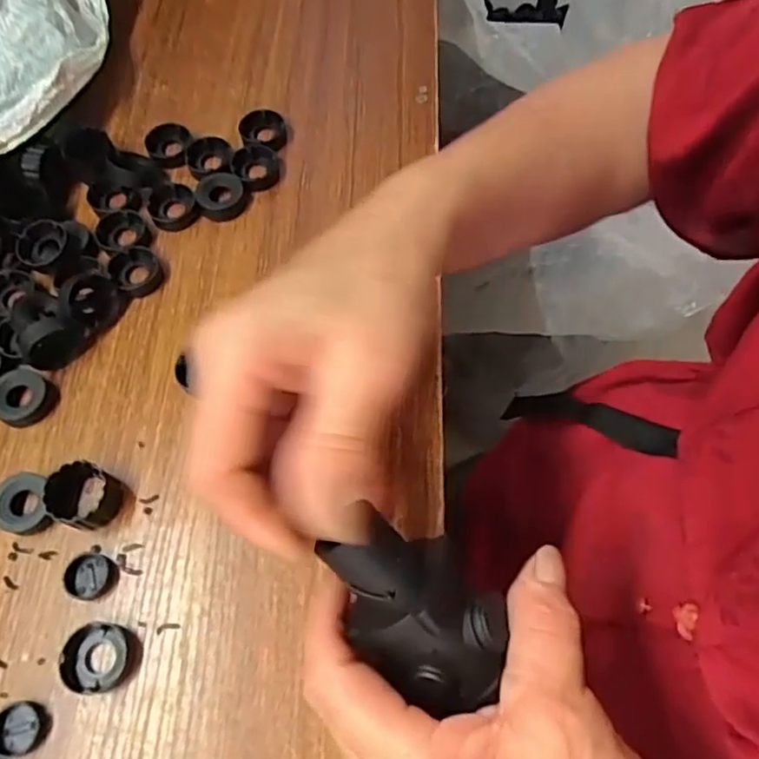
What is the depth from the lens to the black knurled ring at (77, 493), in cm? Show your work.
Edge pixels: (43, 495), (125, 495)
Physical size across the line of sight ≈ 4.1 cm
Apparent size = 125 - 43 = 82 px
Focal length ≈ 620 px
Depth = focal length · physical size / apparent size = 620 · 4.1 / 82 = 31.0 cm
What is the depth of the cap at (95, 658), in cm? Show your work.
Edge pixels: (59, 658), (139, 658)
Physical size across the line of sight ≈ 3.6 cm
Apparent size = 139 - 59 = 80 px
Depth = focal length · physical size / apparent size = 620 · 3.6 / 80 = 27.9 cm
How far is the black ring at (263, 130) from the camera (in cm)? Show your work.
Edge pixels: (238, 129), (287, 129)
Physical size across the line of sight ≈ 3.3 cm
Apparent size = 287 - 238 = 49 px
Depth = focal length · physical size / apparent size = 620 · 3.3 / 49 = 41.8 cm
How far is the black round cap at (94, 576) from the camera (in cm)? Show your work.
Edge pixels: (63, 576), (118, 576)
Physical size across the line of sight ≈ 2.7 cm
Apparent size = 118 - 63 = 55 px
Depth = focal length · physical size / apparent size = 620 · 2.7 / 55 = 30.4 cm
